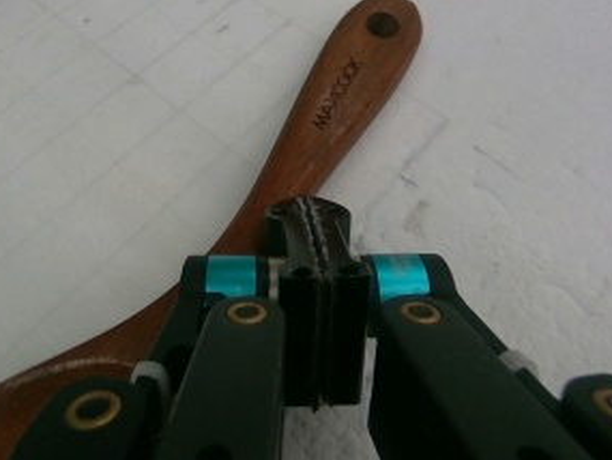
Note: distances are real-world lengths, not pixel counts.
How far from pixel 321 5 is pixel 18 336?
129mm

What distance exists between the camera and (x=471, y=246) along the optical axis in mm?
118

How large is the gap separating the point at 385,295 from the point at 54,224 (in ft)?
0.274

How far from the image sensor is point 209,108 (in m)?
0.129

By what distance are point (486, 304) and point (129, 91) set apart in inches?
4.32

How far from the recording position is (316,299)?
0.241ft

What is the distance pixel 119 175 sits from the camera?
11.8 cm

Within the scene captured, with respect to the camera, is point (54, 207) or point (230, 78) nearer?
point (54, 207)

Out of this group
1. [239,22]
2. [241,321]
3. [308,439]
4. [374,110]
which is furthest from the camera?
[239,22]

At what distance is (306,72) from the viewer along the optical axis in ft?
0.451

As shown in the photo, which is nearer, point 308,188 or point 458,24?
point 308,188

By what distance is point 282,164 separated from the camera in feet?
0.326

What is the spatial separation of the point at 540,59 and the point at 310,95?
3.27 inches

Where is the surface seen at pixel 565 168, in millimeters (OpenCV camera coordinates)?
(68, -16, 130)

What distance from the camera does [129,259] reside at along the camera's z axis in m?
0.109

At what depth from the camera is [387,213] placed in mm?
120

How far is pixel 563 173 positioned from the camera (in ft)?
0.425

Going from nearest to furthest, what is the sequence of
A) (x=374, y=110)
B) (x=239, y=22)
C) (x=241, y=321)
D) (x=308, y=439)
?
(x=241, y=321)
(x=308, y=439)
(x=374, y=110)
(x=239, y=22)

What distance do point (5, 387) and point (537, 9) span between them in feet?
0.587

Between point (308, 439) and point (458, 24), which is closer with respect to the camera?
point (308, 439)

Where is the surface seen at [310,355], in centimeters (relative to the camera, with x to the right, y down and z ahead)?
(0.0, 2.0, 7.6)

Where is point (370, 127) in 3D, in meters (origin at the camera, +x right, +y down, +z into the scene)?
(0.017, -0.028, 0.131)

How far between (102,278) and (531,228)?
0.105 metres
